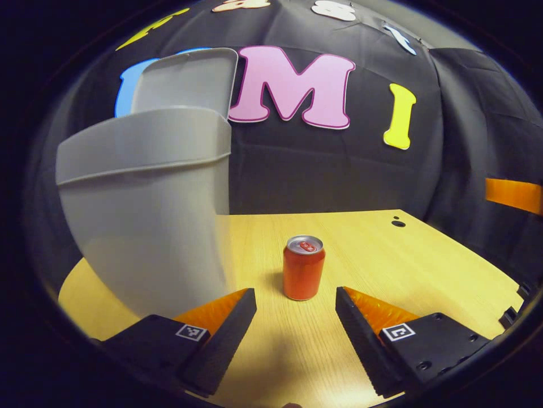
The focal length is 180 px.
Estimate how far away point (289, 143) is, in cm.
49.6
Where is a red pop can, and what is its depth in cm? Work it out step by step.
Position in the image: (304, 268)
Opposite edges: (283, 268), (323, 268)
Size in pixels = 323 - 283 = 40 px
Physical size ~ 6.0 cm
Depth = focal length * physical size / size in pixels = 180 * 6.0 / 40 = 27.0 cm
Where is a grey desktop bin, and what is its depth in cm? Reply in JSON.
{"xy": [143, 209], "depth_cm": 9.5}
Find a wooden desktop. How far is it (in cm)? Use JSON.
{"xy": [398, 266], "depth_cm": 37.2}
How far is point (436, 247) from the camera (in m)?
0.444
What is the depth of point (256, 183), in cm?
55.0
